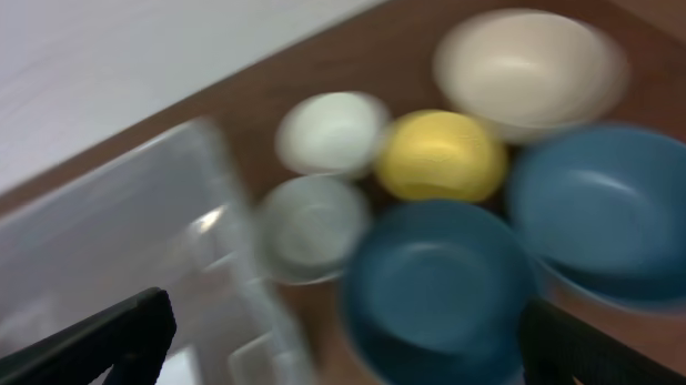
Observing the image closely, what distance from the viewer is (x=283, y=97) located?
1.738 feet

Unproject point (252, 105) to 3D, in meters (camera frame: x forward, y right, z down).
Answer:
(0.536, -0.135, -0.129)

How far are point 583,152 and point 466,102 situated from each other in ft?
0.459

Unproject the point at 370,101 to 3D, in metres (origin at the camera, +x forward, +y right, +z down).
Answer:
(0.487, 0.037, -0.123)

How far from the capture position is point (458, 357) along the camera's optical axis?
322mm

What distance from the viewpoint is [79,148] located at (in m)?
0.525

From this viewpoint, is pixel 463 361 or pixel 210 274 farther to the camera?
pixel 210 274

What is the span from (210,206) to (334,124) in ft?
0.622

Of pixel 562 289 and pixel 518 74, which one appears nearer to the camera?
pixel 562 289

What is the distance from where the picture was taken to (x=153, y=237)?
0.420m

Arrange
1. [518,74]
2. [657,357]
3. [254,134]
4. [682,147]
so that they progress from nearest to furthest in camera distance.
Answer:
[657,357] → [682,147] → [518,74] → [254,134]

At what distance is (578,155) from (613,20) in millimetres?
226

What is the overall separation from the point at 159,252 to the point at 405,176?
0.311 metres

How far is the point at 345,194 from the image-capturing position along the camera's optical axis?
42.0cm

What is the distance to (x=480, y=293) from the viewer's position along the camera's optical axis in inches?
13.48

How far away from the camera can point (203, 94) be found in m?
0.574

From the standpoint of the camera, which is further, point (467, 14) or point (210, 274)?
point (467, 14)

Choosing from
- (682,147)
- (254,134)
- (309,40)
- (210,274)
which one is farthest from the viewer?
(309,40)

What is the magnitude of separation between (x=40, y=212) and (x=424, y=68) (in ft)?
1.535

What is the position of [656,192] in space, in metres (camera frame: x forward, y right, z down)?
(0.346, 0.302, 0.000)

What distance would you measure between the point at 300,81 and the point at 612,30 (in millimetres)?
413

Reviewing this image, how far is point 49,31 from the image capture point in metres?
0.399

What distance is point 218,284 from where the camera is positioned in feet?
1.343
